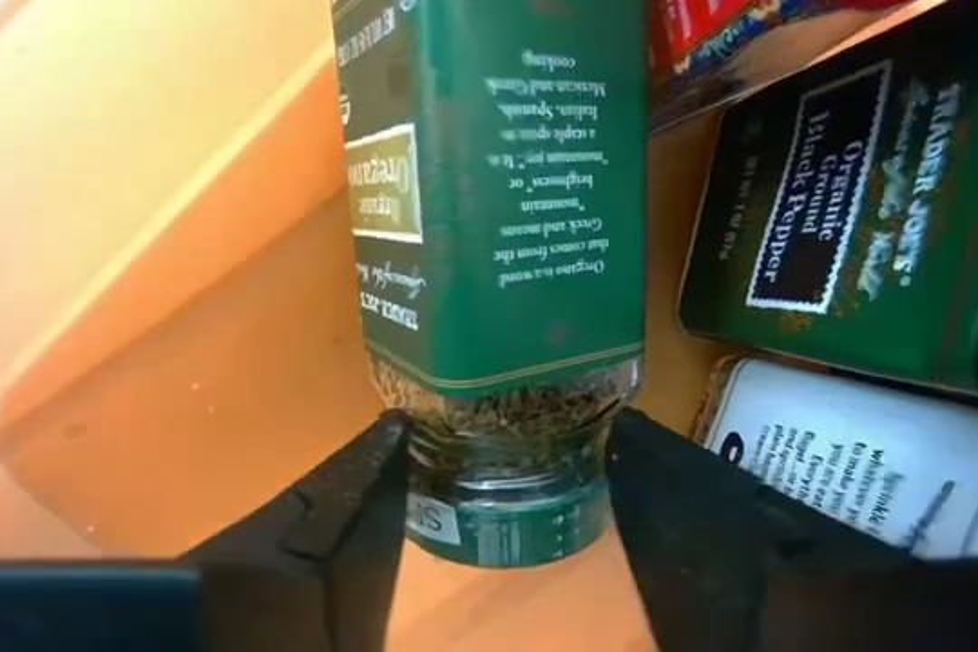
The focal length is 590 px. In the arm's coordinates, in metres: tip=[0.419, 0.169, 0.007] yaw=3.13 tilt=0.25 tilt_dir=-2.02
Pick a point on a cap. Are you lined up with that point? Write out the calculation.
Cap: pixel (511, 529)
Going straight down, the gripper lands at: (508, 433)
Gap right in the picture ≈ -0.002 m
Gap up in the picture ≈ -0.011 m
Picture right, in the arm's axes = (cos(yaw), sin(yaw)) = (cos(3.13), sin(3.13)) = (-1.000, 0.012)
Picture up, in the arm's axes = (-sin(yaw), cos(yaw)) = (-0.012, -1.000)
Move = gap right × picture right + gap up × picture up = -0.002 × (-1.000, 0.012) + (-0.011) × (-0.012, -1.000) = (0.002, 0.011) m
Goal = tip + move = (0.419, 0.169) + (0.002, 0.011) = (0.421, 0.180) m
Length of the move = √(0.002² + 0.011²) = 0.011 m
Lined up (within 0.02 m)? 0.011 < 0.02, so yes
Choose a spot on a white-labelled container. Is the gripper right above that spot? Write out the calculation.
White-labelled container: pixel (850, 460)
Going straight down, the gripper lands at: (508, 433)
Gap right in the picture ≈ 0.052 m
Gap up in the picture ≈ 0.000 m
Picture right, in the arm's axes = (cos(yaw), sin(yaw)) = (cos(3.13), sin(3.13)) = (-1.000, 0.012)
Picture up, in the arm's axes = (-sin(yaw), cos(yaw)) = (-0.012, -1.000)
Move = gap right × picture right + gap up × picture up = 0.052 × (-1.000, 0.012) + 0.000 × (-0.012, -1.000) = (-0.052, 0.001) m
Goal = tip + move = (0.419, 0.169) + (-0.052, 0.001) = (0.367, 0.170) m
Length of the move = √((-0.052)² + 0.001²) = 0.052 m
Lined up (within 0.02 m)? 0.052 ≥ 0.02, so no
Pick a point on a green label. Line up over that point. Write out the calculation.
Green label: pixel (486, 216)
Going straight down, the gripper lands at: (508, 433)
Gap right in the picture ≈ -0.007 m
Gap up in the picture ≈ 0.038 m
Picture right, in the arm's axes = (cos(yaw), sin(yaw)) = (cos(3.13), sin(3.13)) = (-1.000, 0.012)
Picture up, in the arm's axes = (-sin(yaw), cos(yaw)) = (-0.012, -1.000)
Move = gap right × picture right + gap up × picture up = -0.007 × (-1.000, 0.012) + 0.038 × (-0.012, -1.000) = (0.007, -0.038) m
Goal = tip + move = (0.419, 0.169) + (0.007, -0.038) = (0.426, 0.131) m
Length of the move = √(0.007² + (-0.038)²) = 0.039 m
Already lined up (within 0.02 m)? 0.039 ≥ 0.02, so no
